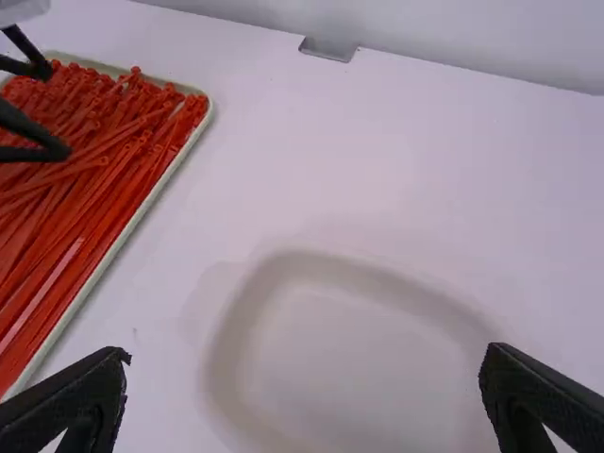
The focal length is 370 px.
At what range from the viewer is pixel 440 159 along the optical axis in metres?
0.346

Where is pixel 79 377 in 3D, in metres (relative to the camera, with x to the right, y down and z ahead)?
(-0.047, 0.031, 0.077)

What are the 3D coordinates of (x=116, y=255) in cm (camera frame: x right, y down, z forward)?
(-16.4, 2.1, 32.3)

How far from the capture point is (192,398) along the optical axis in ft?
0.866

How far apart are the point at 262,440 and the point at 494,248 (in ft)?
0.745

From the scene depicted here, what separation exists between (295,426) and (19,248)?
10.75 inches

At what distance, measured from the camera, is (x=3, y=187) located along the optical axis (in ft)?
1.144

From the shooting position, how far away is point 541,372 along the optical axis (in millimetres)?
74

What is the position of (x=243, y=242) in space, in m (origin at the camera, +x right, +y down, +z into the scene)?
(-0.052, 0.010, 0.320)

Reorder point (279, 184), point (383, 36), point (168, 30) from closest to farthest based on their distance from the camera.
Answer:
point (279, 184) → point (383, 36) → point (168, 30)

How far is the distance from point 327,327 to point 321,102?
0.778 feet

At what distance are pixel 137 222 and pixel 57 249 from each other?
6.9cm

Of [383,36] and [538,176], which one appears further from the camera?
[383,36]

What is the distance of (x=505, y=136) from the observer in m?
0.353

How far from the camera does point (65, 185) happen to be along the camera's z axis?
0.340 m

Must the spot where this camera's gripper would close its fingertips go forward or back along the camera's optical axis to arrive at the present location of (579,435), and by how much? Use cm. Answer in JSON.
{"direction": "back", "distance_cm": 3.3}

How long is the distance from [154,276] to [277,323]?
115 millimetres

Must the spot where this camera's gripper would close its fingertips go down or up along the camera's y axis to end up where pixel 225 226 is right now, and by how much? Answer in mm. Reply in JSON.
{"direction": "up", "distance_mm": 38}

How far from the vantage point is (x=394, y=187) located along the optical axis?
33.5cm

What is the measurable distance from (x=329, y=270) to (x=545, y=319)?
0.534 ft

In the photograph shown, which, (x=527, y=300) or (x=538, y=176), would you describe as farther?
(x=538, y=176)

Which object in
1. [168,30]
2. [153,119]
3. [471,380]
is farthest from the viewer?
[168,30]

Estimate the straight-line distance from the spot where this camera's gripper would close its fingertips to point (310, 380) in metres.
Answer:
0.182

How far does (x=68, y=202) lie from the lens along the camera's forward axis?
13.11 inches

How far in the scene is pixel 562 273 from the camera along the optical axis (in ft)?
0.938

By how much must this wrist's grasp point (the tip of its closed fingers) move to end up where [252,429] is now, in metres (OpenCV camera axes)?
(-0.035, 0.098, 0.151)
